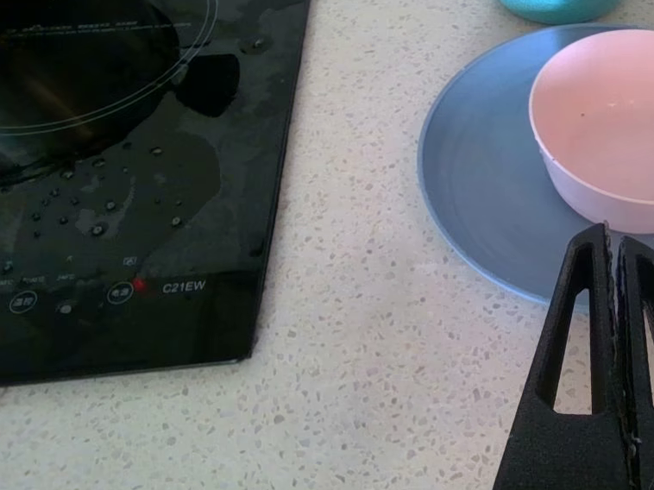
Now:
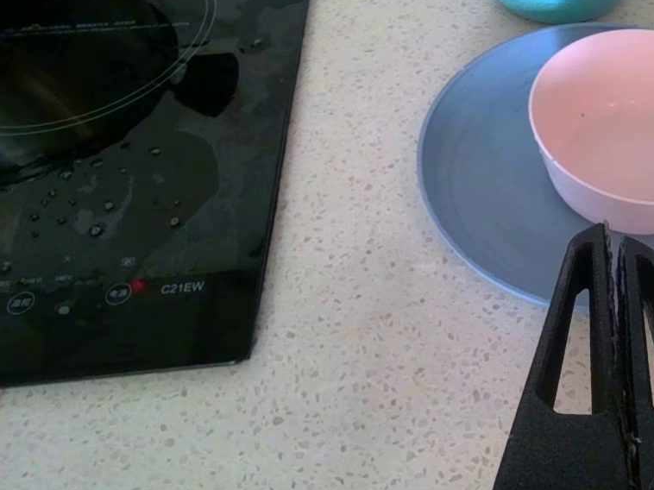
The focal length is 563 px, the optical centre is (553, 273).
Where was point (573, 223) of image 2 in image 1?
[573, 222]
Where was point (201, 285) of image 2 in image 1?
[202, 284]
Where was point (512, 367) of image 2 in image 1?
[513, 365]
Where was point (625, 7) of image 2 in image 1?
[624, 7]
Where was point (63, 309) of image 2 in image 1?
[65, 308]
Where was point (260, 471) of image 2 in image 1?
[261, 469]
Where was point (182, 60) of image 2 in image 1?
[183, 61]
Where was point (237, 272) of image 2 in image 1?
[238, 272]
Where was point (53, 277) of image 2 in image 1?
[55, 276]
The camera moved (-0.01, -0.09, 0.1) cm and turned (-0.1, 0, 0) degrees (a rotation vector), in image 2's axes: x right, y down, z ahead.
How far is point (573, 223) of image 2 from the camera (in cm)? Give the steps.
Match in image 1: (573, 222)
Lens distortion: small
Corrected for the turn = (573, 222) rotated by (0.1, 0, 0) degrees = (573, 221)
Disparity in y = 221 - 223 = -2 px, too small to triangulate
Estimated depth ~ 30.5 cm
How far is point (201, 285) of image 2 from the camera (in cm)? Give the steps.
Match in image 1: (202, 284)
Lens distortion: small
Corrected for the turn = (202, 284) rotated by (0.1, 0, 0) degrees = (202, 283)
Disparity in y = 283 - 285 = -2 px, too small to triangulate
Estimated depth ~ 29.0 cm
